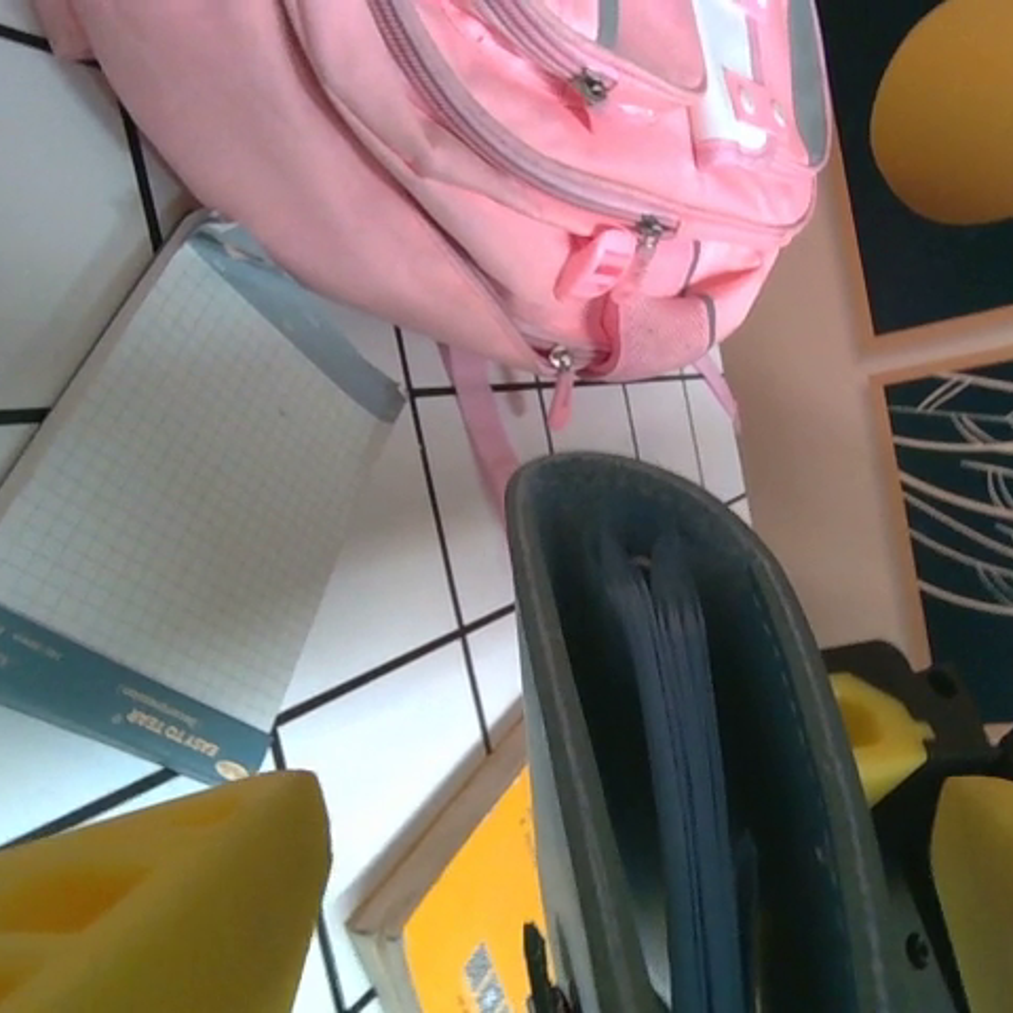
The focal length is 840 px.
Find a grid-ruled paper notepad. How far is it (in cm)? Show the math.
Location: (138, 581)
Opposite edges: (78, 729), (264, 263)
Size in the image = √((264 - 78)² + (729 - 263)²) = 502 px
Real size ≈ 14.2 cm
Depth = focal length × real size / size in the image = 840 × 14.2 / 502 = 23.8 cm
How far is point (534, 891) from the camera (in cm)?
33.8
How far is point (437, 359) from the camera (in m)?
0.356
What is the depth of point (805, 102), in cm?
46.1
